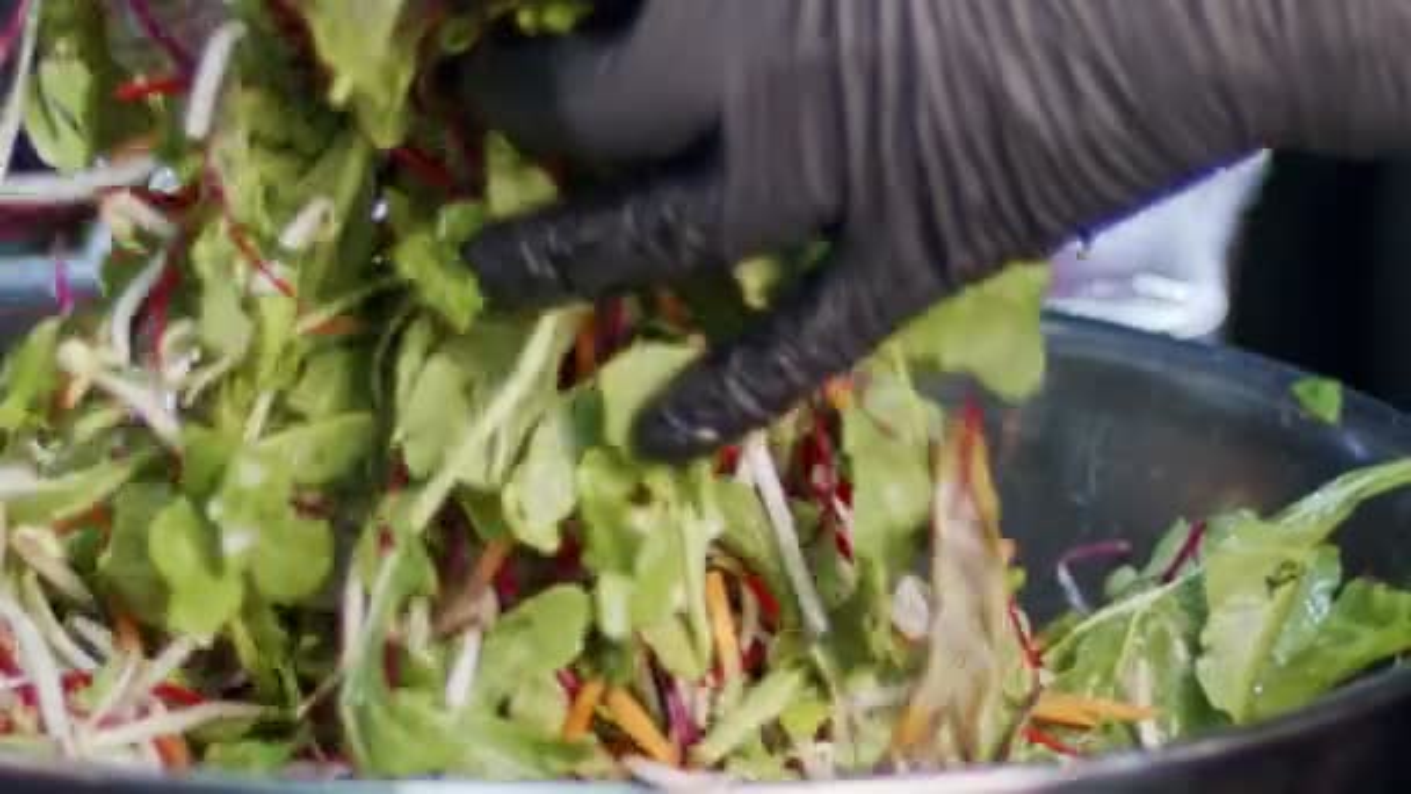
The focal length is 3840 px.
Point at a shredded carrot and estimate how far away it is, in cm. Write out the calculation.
Pixel: (1087, 711)
Edge pixels: (1033, 706), (1154, 713)
Apparent size = √((1154 - 1033)² + (713 - 706)²) = 121 px
True size ≈ 3.2 cm
Distance from the camera = focal length · true size / apparent size = 3840 · 3.2 / 121 = 101.6 cm
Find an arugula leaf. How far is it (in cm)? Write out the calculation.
Pixel: (270, 530)
Edge pixels: (233, 460), (307, 597)
Apparent size = √((307 - 233)² + (597 - 460)²) = 156 px
True size ≈ 3.7 cm
Distance from the camera = focal length · true size / apparent size = 3840 · 3.7 / 156 = 91.1 cm
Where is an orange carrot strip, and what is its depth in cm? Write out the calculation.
Pixel: (722, 625)
Edge pixels: (713, 569), (732, 679)
Apparent size = √((732 - 713)² + (679 - 569)²) = 112 px
True size ≈ 2.8 cm
Distance from the camera = focal length · true size / apparent size = 3840 · 2.8 / 112 = 96.0 cm
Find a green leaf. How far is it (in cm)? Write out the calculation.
Pixel: (887, 484)
Edge pixels: (880, 414), (894, 569)
Apparent size = √((894 - 880)² + (569 - 414)²) = 156 px
True size ≈ 3.9 cm
Distance from the camera = focal length · true size / apparent size = 3840 · 3.9 / 156 = 96.0 cm
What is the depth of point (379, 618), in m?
0.928
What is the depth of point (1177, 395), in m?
1.180
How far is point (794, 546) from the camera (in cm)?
97.2
